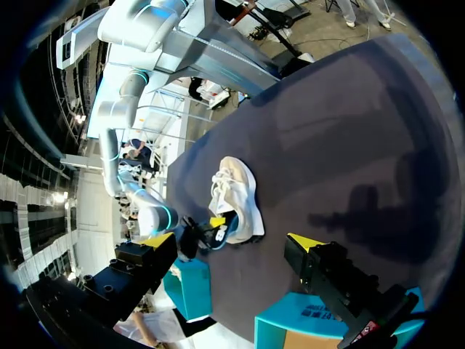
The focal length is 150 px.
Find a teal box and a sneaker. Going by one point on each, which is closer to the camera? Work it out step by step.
Teal box: at (191, 294), depth ≈ 51.7 cm
Sneaker: at (233, 187), depth ≈ 42.8 cm
Comparison: 42.8 < 51.7
Closer to the camera: sneaker
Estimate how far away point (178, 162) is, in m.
1.06
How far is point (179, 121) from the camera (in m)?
3.24
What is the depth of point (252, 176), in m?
0.46
